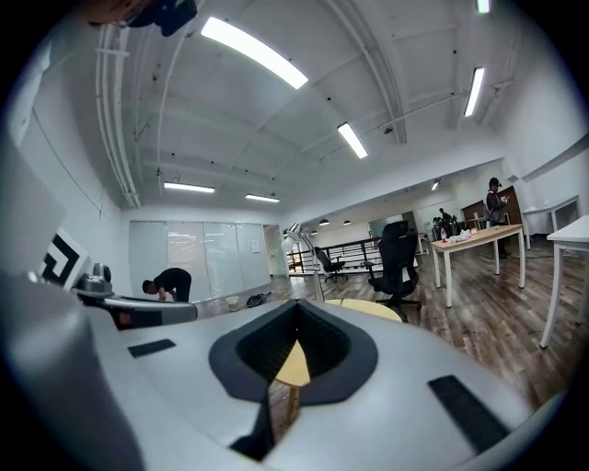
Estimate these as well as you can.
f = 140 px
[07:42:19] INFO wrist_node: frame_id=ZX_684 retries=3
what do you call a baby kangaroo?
a baby kangaroo is called a joey.
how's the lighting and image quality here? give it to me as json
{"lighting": "bright indoor, from ceiling lights", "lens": "wide fisheye with dark corners", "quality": "a bit soft, but the scene is easy to make out"}
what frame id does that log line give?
the frame id is ZX_684.
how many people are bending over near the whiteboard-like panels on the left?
there's one person bending over there.
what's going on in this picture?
it's a fisheye view over a grey and black gripper in a big white room with wood-look flooring, tables, office chairs and a few people in the background.
Measure how much further back the spot at <247, 183> is relative to the spot at <421, 269>. Answer in centimetres. Answer in a sentence.
The spot at <247, 183> is farther by 179 centimetres.
